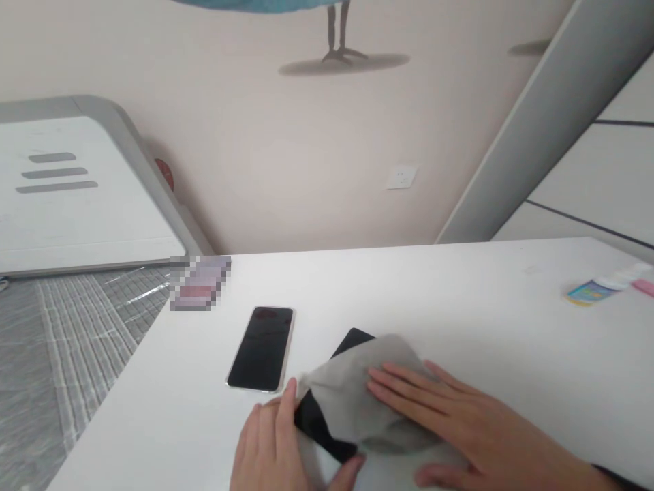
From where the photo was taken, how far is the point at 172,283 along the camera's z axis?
0.384 meters

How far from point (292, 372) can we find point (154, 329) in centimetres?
24.9

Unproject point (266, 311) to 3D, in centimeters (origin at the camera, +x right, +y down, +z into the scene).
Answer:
(-10.3, 15.0, 35.3)

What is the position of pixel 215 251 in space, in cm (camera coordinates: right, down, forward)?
(-46.9, 3.1, 84.5)

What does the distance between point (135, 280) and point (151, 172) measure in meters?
0.482

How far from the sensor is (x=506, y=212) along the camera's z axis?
2.595 ft

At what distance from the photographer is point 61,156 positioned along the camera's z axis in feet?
1.321

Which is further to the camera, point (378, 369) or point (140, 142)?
point (140, 142)

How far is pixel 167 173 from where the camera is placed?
0.609 metres

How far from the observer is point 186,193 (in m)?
0.689

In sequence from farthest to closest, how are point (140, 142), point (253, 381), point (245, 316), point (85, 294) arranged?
point (85, 294) → point (140, 142) → point (245, 316) → point (253, 381)

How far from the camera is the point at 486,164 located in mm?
775

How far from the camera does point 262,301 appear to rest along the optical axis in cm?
38.3

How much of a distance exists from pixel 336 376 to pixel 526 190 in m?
0.839

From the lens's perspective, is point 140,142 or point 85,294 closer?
point 140,142

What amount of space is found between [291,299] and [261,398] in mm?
188

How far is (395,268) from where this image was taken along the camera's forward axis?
47.0cm

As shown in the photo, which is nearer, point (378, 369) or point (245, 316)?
point (378, 369)

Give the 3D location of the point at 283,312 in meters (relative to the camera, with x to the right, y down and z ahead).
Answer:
(-0.074, 0.149, 0.352)

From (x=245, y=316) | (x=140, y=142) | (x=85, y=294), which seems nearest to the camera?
(x=245, y=316)

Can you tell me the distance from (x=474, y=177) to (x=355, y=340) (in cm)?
83.2

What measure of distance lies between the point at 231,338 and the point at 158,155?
27.90 inches

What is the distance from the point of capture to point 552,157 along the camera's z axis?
0.655 m
